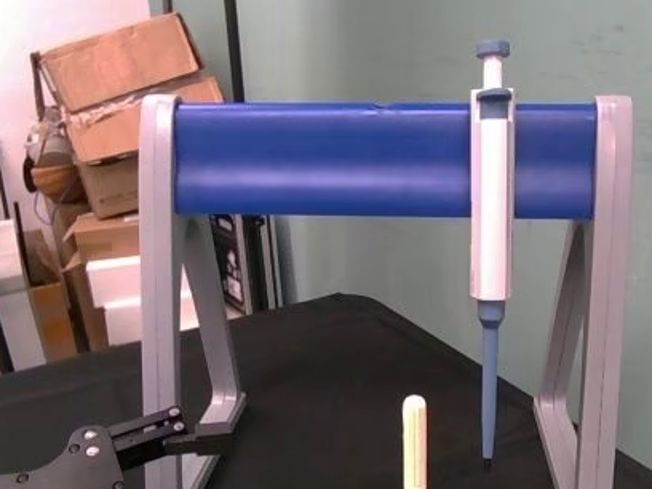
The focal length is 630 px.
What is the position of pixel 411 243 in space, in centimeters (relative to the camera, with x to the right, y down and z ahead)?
(16.0, -0.1, 116.5)

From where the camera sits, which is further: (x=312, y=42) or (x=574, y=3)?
(x=312, y=42)

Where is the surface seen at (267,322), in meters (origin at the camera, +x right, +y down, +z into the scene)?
(-0.067, 0.091, 0.734)

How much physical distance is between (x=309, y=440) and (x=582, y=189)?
0.960 ft

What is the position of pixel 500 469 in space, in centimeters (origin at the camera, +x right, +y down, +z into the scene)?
(13.3, 17.1, 46.0)

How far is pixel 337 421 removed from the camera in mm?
533

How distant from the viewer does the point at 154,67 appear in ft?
5.388

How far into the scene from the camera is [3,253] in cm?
120.5

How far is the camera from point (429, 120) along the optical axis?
1.241 feet

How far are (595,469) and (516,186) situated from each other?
0.182 meters

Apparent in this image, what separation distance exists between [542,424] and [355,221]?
877 millimetres

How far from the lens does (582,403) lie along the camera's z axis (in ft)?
1.226

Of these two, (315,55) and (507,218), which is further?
(315,55)

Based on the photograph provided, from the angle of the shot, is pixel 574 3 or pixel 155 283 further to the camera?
pixel 574 3

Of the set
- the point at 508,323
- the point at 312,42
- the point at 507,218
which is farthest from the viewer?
the point at 312,42

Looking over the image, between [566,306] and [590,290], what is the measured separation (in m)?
0.088

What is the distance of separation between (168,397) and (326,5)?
3.438 feet

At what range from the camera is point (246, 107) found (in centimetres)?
40.0

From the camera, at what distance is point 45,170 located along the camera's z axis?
6.331 feet

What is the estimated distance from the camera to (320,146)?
38.9 centimetres

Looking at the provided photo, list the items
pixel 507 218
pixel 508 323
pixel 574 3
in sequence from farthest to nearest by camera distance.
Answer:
pixel 508 323 → pixel 574 3 → pixel 507 218

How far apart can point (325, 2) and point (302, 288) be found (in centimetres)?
70.6

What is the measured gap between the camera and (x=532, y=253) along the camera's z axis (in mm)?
891
